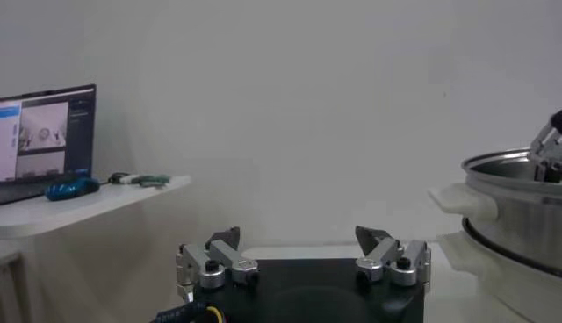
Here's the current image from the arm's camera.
Operator: Can you see whether pixel (512, 112) or pixel (54, 174) is farther from the camera?
Robot: pixel (54, 174)
Operator: What's the distance to pixel (286, 84) from the camera position?
Robot: 0.675 metres
Operator: Pixel (450, 146) further away than pixel (59, 44)? Write 1 for yes and 0 for no.
Robot: 0
Operator: How far does pixel (328, 134) lie from the point of view of this shot?
Robot: 0.670 metres
Operator: For this image, determine the depth of pixel (324, 130).
Robot: 0.671 metres
